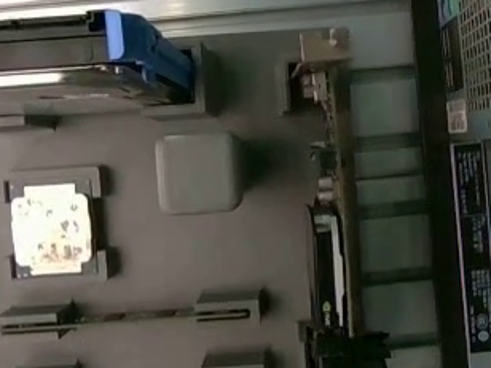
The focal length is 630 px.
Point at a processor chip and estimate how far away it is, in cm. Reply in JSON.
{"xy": [53, 233], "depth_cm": 34.7}
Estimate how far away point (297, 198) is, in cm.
36.5
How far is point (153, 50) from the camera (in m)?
0.24
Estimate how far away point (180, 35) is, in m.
0.37
